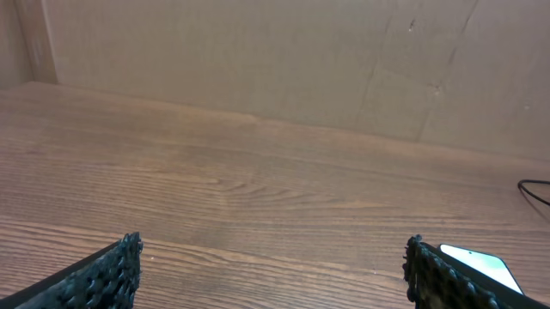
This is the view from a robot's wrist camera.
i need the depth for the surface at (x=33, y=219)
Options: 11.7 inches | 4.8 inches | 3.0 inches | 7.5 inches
11.7 inches
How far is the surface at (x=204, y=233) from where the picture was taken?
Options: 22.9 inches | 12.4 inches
12.4 inches
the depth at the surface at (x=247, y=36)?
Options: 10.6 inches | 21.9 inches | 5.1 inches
21.9 inches
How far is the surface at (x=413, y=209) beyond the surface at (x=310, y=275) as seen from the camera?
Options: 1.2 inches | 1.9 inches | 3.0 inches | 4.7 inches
4.7 inches
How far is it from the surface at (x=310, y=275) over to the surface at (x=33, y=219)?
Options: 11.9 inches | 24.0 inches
11.9 inches
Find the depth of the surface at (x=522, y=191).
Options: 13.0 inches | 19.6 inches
19.6 inches
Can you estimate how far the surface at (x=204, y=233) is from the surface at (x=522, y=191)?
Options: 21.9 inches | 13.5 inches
21.9 inches
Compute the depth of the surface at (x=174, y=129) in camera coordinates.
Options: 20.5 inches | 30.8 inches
20.5 inches
